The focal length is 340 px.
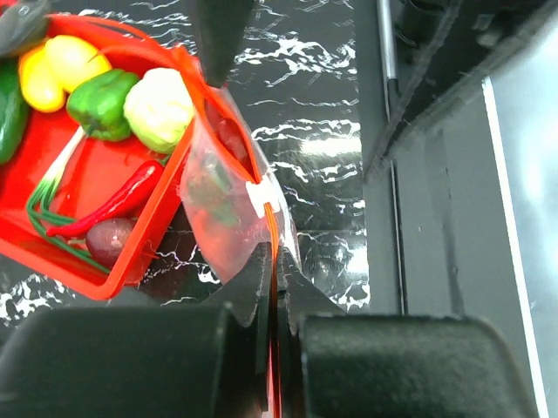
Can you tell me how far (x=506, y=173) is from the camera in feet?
1.325

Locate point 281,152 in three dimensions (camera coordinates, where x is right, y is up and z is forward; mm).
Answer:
(1, 78, 444)

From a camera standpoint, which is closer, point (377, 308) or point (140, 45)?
point (377, 308)

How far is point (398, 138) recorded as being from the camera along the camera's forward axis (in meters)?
0.120

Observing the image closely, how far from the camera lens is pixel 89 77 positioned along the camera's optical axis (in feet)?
1.425

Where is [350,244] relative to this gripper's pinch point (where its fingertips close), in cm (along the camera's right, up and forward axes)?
(8.6, -1.9, 25.5)

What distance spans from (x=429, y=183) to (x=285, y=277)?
35.7cm

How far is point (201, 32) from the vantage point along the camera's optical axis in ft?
0.466

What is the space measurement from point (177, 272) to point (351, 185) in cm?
24.1

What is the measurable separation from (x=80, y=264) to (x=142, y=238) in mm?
103

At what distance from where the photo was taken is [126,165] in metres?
0.459

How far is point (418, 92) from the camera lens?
0.339 feet

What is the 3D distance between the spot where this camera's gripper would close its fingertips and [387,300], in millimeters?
281

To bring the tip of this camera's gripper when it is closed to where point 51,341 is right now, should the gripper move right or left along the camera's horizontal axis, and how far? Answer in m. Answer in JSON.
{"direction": "left", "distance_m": 0.020}

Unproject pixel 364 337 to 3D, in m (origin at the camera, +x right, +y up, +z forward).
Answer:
(0.009, -0.013, 0.035)

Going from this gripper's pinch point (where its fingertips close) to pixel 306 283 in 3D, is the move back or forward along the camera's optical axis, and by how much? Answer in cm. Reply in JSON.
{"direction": "back", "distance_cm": 4.5}

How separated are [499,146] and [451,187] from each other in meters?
0.082

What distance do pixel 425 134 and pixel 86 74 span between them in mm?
439

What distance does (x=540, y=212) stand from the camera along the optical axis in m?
0.389

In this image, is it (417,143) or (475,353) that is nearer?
(475,353)

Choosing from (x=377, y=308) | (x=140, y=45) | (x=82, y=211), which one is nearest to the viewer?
(x=377, y=308)

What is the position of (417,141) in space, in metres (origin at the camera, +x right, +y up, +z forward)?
(0.172, 0.089, 0.426)

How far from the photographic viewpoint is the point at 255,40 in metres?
0.495

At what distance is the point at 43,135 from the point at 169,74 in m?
0.242

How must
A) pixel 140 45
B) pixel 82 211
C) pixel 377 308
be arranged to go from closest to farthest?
1. pixel 377 308
2. pixel 140 45
3. pixel 82 211

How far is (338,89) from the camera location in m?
0.460

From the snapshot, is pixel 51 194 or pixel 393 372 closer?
pixel 393 372
